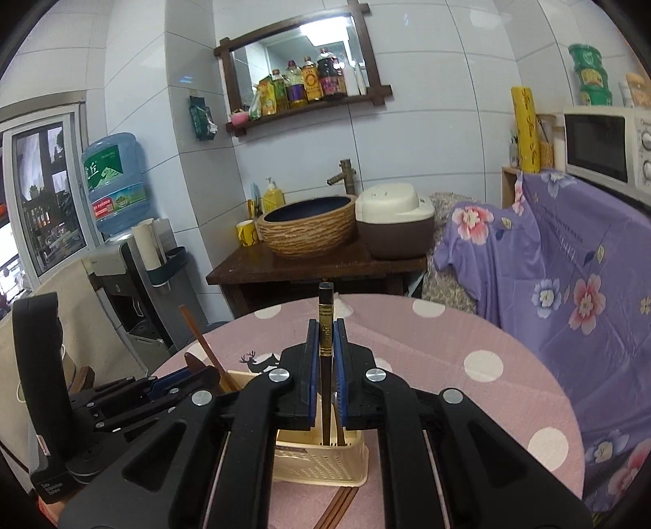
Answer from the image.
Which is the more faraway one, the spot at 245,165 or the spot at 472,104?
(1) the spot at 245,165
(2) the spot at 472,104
(1)
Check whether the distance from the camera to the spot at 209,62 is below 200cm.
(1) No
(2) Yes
(2)
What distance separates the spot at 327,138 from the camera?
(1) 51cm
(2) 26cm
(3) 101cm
(3)
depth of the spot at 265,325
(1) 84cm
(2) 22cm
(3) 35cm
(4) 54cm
(4)
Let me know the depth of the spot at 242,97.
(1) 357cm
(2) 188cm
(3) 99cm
(3)
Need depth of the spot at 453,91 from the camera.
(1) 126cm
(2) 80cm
(2)
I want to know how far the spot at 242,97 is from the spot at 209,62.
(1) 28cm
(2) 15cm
(1)
